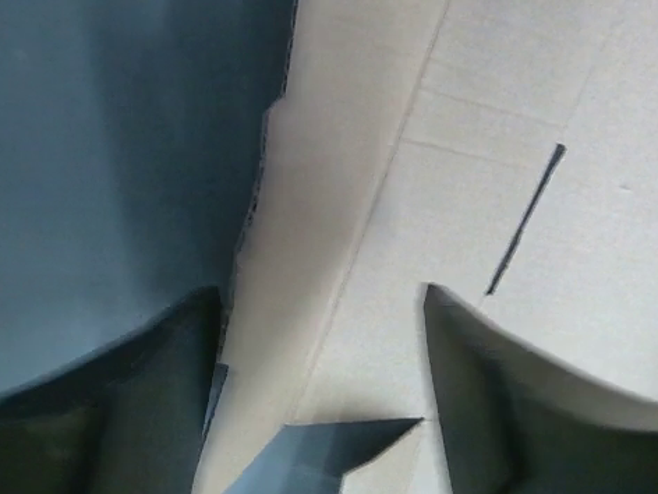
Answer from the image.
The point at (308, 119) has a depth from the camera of 144 millimeters.
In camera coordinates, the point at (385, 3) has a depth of 136 millimeters.
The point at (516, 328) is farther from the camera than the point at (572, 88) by 49 millimeters.
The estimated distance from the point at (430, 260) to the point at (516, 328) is 62 millimeters.
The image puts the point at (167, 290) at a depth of 154 millimeters.
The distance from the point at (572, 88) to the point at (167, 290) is 139 millimeters.
